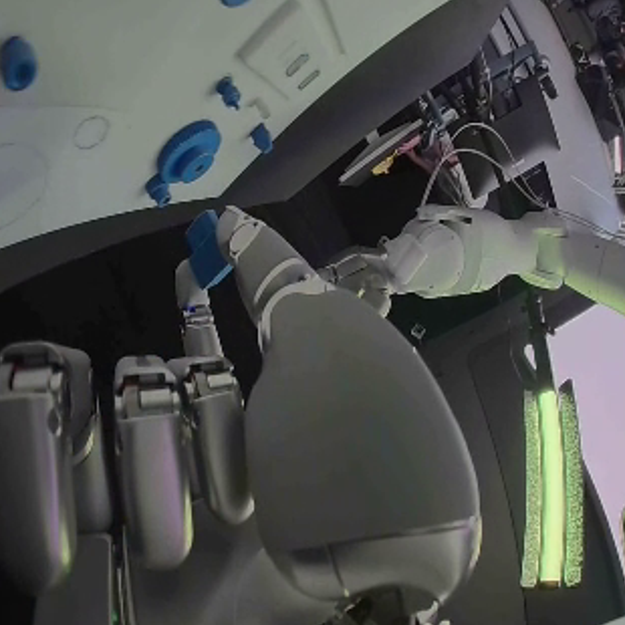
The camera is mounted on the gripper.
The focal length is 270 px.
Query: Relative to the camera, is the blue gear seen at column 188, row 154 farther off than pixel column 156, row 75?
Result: yes
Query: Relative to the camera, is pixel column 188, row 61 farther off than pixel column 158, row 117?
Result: no
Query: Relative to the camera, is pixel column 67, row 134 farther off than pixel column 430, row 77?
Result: no
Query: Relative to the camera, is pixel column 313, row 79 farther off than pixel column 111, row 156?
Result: yes
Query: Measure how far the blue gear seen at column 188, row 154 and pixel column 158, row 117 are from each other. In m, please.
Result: ~0.046 meters
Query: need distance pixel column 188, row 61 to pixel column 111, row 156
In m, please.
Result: ~0.075 meters
